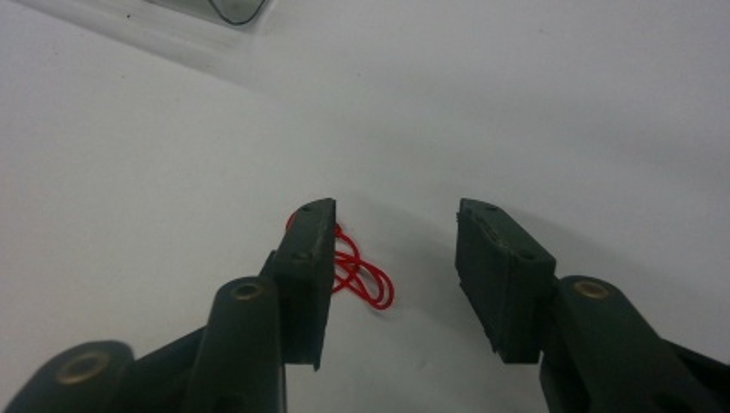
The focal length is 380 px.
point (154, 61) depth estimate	17.1 cm
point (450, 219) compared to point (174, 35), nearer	point (450, 219)
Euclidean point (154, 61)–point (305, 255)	15.0 cm
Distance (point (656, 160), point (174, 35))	20.1 cm
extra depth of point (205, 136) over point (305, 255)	8.0 cm
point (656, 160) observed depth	12.1 cm
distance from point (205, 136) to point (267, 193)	3.9 cm
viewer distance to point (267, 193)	14.2 cm
